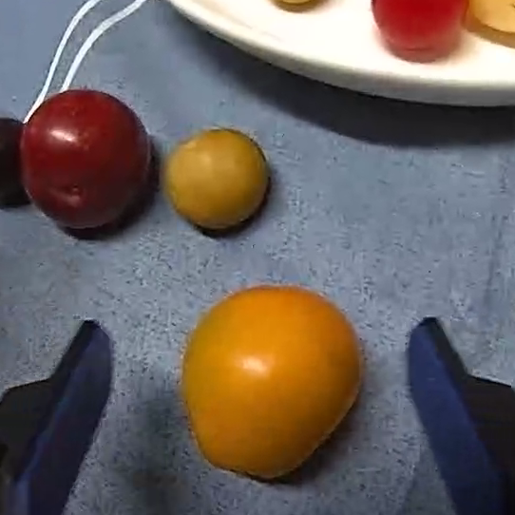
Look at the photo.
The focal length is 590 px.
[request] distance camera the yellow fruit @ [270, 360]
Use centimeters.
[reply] 10.6 cm.
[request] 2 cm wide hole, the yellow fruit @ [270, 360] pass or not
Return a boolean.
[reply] False
